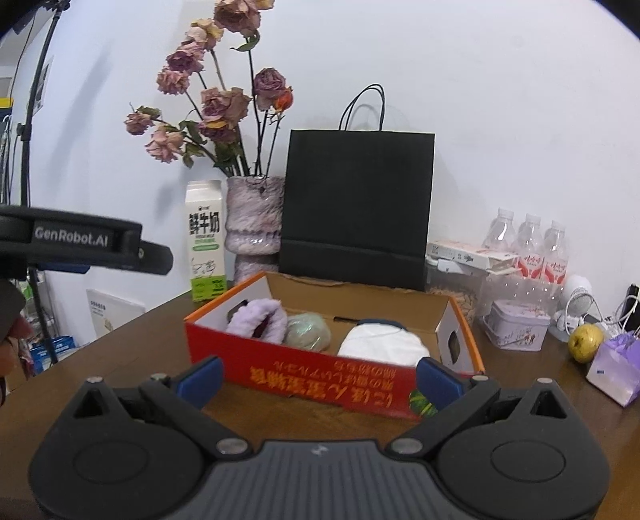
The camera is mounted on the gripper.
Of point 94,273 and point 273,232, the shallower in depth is point 273,232.
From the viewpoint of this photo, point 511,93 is 0.404 m away.
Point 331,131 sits 0.454 m from the camera.
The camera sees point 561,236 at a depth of 0.433 m.
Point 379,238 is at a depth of 0.472 m.
